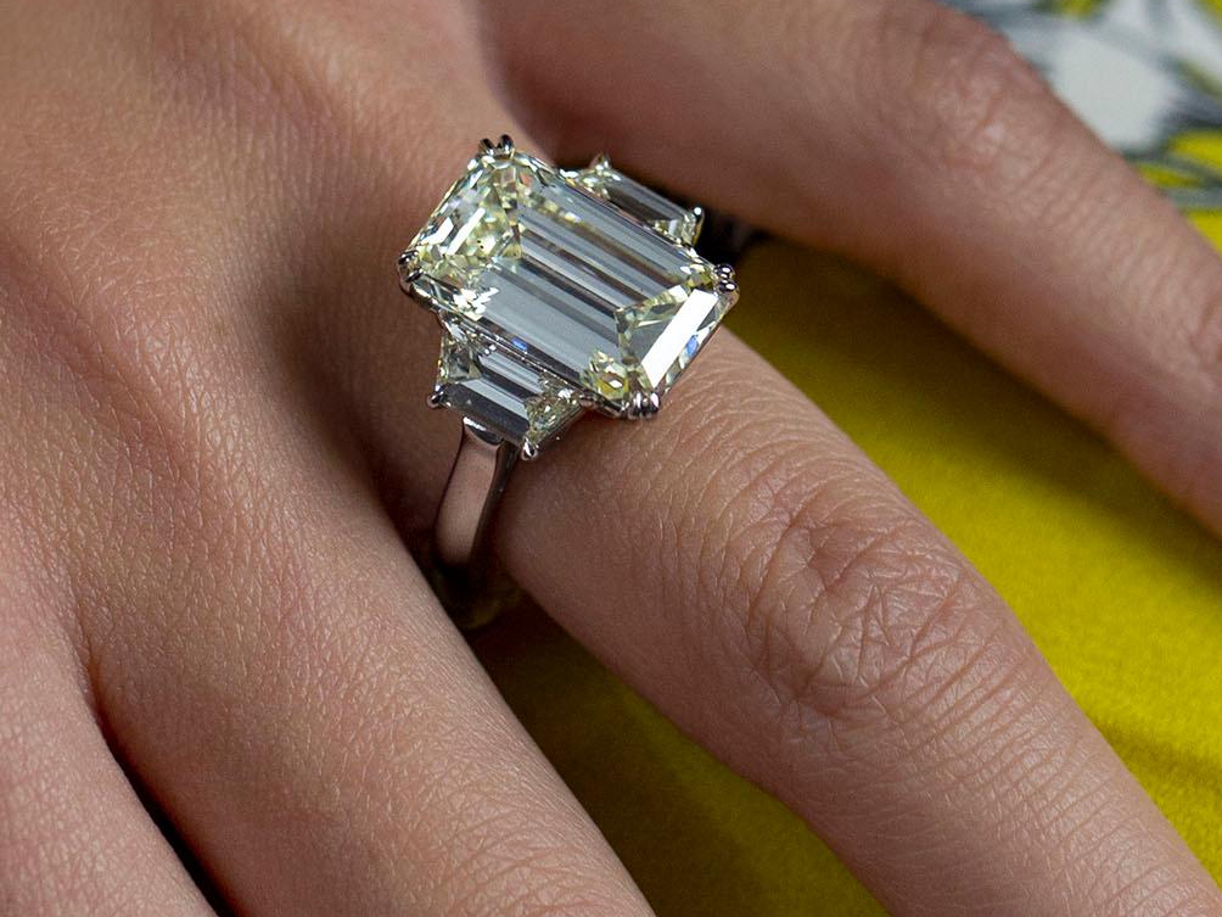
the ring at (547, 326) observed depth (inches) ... 7.0
